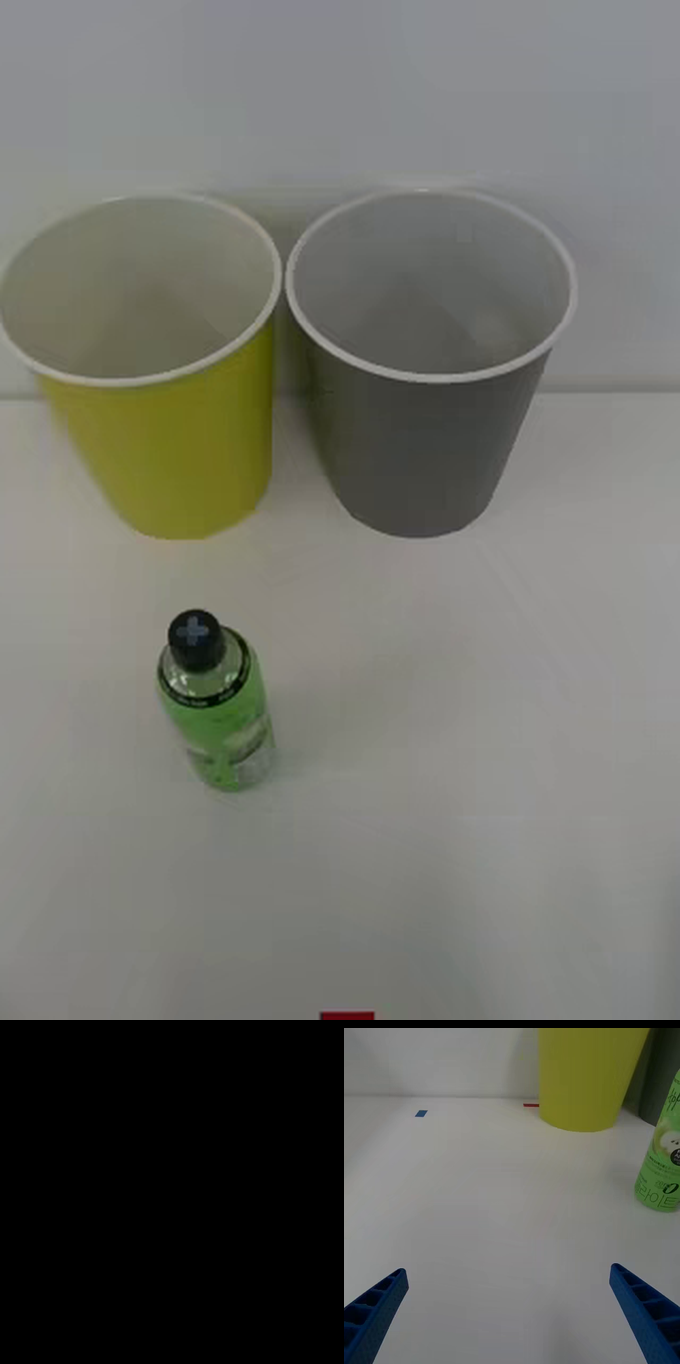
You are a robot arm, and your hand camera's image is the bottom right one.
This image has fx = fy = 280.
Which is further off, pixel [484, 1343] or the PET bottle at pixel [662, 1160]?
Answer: The PET bottle at pixel [662, 1160]
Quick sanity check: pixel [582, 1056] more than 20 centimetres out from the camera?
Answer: Yes
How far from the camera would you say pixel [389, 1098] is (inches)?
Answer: 25.6 inches
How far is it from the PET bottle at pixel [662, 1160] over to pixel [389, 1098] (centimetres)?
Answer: 60.6 centimetres
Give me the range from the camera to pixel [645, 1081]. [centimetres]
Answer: 55.1 centimetres
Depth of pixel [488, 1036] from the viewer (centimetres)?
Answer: 57.3 centimetres
